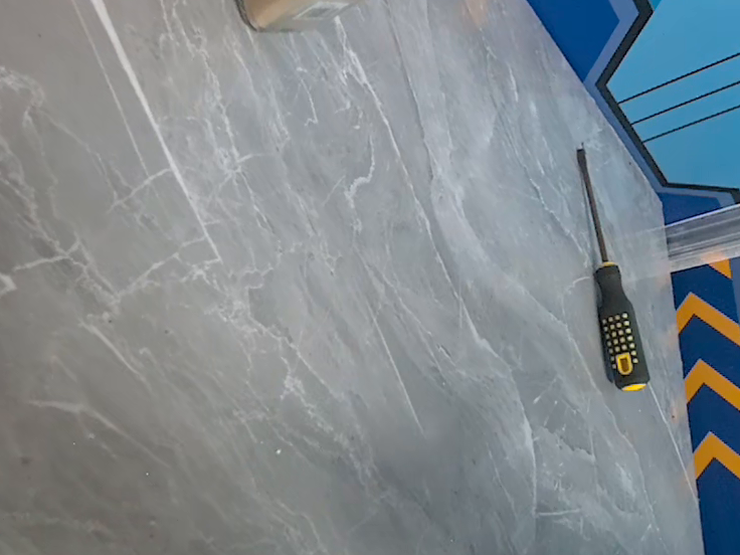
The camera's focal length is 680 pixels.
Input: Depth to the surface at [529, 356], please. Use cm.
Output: It's 41.0cm away.
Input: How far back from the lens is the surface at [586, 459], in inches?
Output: I'd say 17.7in.
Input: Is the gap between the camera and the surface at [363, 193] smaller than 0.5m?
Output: Yes.
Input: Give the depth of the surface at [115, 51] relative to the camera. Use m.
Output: 0.220m or so.
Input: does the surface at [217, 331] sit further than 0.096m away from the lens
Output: Yes.
